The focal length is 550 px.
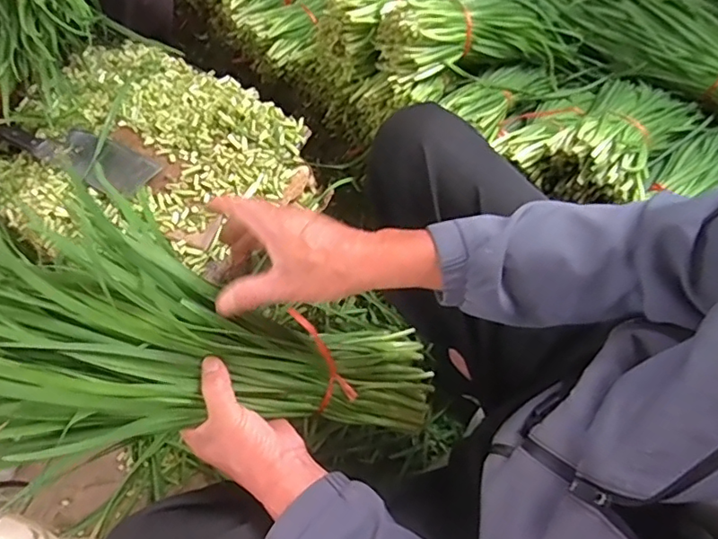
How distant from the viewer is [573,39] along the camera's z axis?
900 mm

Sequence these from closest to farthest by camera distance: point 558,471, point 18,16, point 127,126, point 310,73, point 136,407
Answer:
point 558,471
point 136,407
point 18,16
point 127,126
point 310,73

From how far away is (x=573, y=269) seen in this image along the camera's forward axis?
44.4 cm

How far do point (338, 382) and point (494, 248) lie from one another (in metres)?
0.199

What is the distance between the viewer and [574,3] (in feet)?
3.037

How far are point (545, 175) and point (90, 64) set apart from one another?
71.5 cm

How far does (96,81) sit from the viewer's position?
0.837m

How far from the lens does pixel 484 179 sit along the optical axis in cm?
56.9

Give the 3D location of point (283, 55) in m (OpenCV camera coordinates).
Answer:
(-0.132, -0.371, 0.953)

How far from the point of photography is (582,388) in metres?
0.421

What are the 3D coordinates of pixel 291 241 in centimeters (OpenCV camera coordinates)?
(-5.4, -2.3, 43.9)

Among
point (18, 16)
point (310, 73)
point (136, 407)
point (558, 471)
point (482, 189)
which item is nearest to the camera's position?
point (558, 471)

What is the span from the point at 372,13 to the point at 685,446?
70.5 centimetres

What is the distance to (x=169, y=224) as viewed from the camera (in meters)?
0.732

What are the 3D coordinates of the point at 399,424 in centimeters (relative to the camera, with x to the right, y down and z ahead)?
(4.1, 15.9, 57.1)

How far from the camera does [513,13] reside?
0.855 m

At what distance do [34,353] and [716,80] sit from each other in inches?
38.93

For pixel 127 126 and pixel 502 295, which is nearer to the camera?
pixel 502 295

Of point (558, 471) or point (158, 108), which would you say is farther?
point (158, 108)

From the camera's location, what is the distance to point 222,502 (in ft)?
1.581

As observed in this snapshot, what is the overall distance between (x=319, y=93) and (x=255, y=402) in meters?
0.627

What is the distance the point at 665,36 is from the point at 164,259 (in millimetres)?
849

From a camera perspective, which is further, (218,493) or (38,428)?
(218,493)
